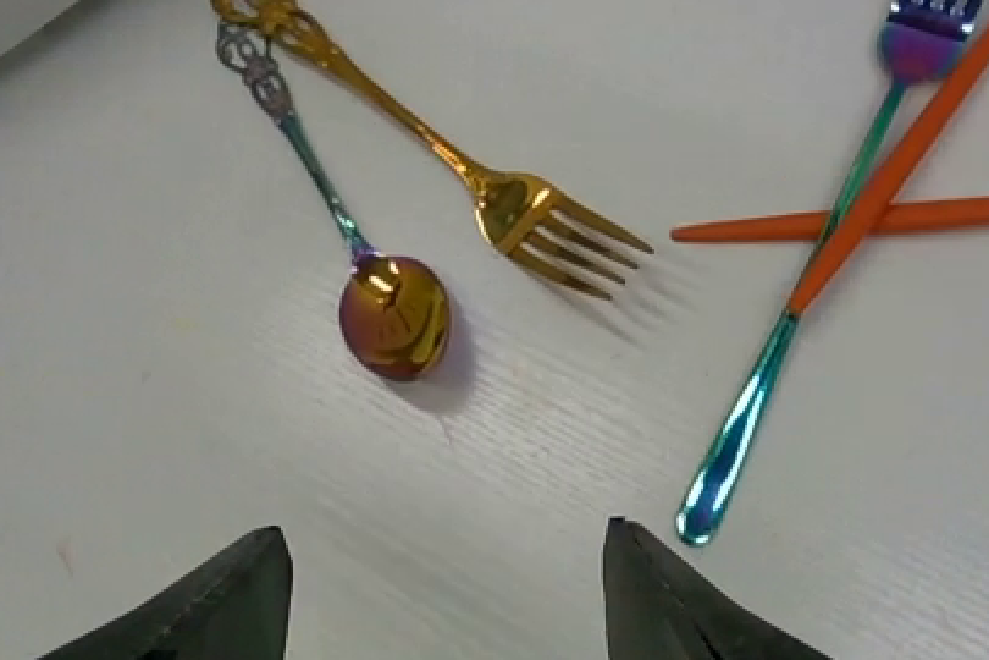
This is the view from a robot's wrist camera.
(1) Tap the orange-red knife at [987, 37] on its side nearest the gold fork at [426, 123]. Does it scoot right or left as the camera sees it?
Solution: right
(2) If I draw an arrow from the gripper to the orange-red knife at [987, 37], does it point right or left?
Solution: right
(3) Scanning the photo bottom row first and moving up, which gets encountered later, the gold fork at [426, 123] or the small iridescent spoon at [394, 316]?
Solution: the gold fork
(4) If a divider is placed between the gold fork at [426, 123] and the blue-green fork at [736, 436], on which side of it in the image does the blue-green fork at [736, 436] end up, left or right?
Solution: right
